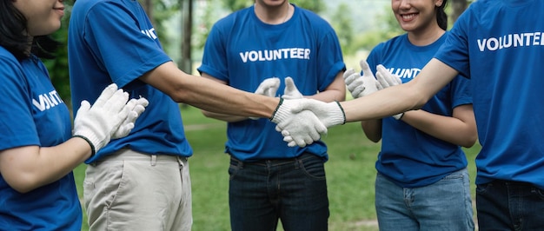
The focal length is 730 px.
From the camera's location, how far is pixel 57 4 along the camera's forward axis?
283cm

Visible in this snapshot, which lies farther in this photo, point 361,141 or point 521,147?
point 361,141

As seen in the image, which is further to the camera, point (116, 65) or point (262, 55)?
point (262, 55)

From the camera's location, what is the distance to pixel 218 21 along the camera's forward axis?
438 centimetres

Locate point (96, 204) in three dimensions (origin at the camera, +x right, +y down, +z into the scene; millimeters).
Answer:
(-820, 415, 3400)

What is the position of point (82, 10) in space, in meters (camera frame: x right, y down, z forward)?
(-0.84, -0.46, 3.21)

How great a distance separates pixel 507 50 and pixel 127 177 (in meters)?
1.75

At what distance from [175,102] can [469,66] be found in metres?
1.42

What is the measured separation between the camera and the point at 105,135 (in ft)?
9.14

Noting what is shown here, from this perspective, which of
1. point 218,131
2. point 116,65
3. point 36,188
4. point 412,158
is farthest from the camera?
point 218,131

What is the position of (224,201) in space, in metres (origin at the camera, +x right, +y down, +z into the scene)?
(-0.56, 1.03, 8.70)

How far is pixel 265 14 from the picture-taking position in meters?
4.35

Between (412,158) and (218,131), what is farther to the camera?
(218,131)

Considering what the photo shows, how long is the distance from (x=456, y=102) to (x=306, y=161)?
3.09 ft

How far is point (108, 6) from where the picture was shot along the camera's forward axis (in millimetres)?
3197

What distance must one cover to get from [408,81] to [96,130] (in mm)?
1734

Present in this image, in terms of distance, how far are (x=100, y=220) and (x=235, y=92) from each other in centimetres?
87

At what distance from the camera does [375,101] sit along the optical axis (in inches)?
145

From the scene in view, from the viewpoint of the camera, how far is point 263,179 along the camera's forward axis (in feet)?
13.7

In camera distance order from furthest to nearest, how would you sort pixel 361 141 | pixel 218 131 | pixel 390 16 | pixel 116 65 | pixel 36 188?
pixel 390 16 > pixel 218 131 > pixel 361 141 > pixel 116 65 > pixel 36 188

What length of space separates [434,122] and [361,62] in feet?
1.59

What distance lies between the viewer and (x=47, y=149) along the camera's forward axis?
257 cm

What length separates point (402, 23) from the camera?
3.90m
